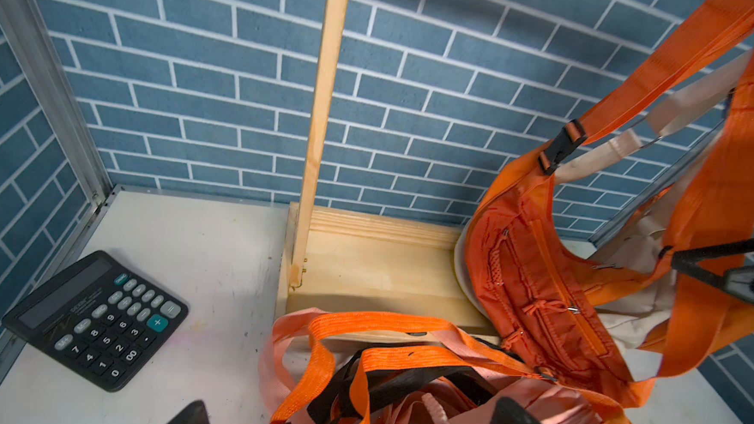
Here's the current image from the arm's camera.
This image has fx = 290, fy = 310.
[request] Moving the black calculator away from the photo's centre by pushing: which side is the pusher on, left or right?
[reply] Right
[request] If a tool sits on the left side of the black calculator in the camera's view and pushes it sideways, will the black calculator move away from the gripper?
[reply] No
